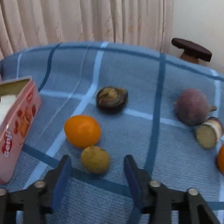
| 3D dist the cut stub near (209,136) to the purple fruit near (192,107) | 41 millimetres. |
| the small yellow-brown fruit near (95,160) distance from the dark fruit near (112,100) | 83 millimetres. |
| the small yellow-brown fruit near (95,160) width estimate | 28 millimetres. |
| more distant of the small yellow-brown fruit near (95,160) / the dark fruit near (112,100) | The dark fruit. |
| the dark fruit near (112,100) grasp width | 42 millimetres. |
